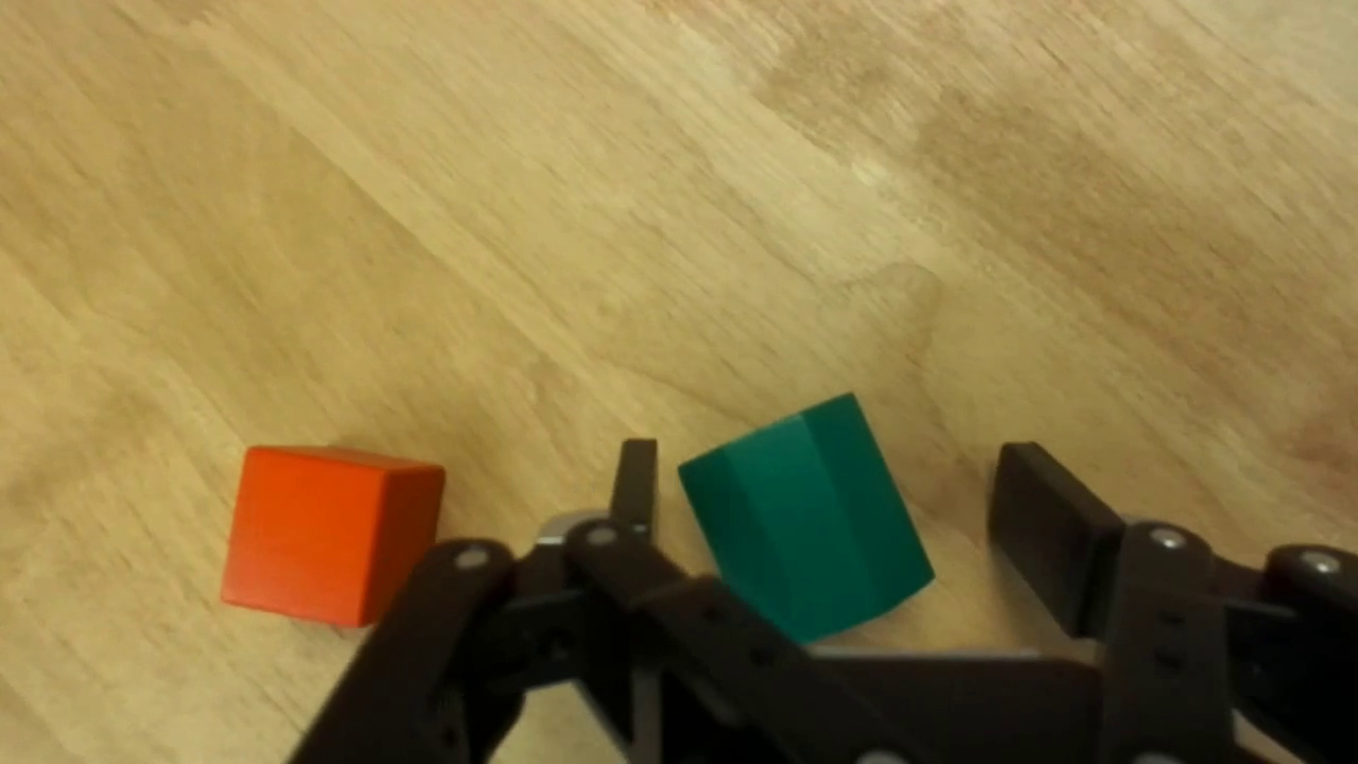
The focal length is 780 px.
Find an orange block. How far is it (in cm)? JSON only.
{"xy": [328, 535], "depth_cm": 16.0}
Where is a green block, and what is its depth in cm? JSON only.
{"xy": [806, 521], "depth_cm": 13.7}
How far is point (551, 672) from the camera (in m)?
0.117
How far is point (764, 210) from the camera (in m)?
0.181
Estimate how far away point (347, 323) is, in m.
0.194
